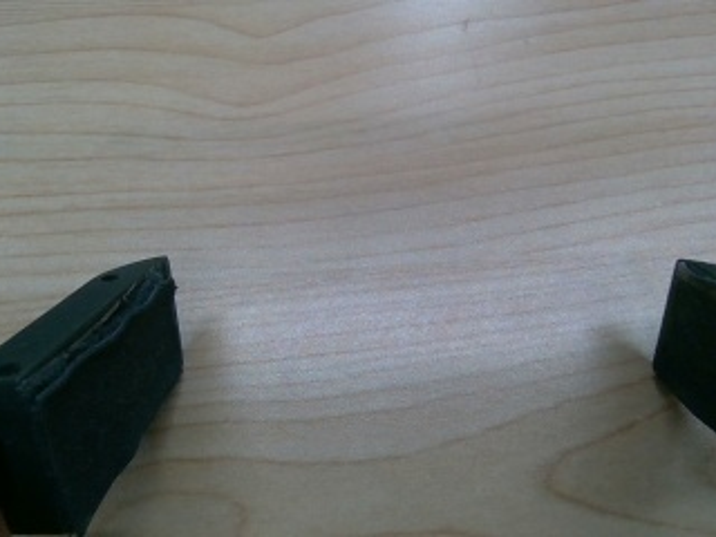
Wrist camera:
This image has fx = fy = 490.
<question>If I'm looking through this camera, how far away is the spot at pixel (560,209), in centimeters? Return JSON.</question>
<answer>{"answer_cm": 14.4}</answer>
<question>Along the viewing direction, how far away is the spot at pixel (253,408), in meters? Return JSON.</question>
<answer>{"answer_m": 0.122}</answer>
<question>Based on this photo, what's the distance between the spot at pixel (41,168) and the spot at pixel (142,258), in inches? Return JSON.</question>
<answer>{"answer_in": 2.0}</answer>
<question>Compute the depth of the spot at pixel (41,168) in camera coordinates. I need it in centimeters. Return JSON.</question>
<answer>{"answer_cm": 15.6}</answer>
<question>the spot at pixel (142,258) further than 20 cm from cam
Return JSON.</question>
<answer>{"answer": false}</answer>
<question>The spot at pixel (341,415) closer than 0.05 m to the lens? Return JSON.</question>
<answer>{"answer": false}</answer>
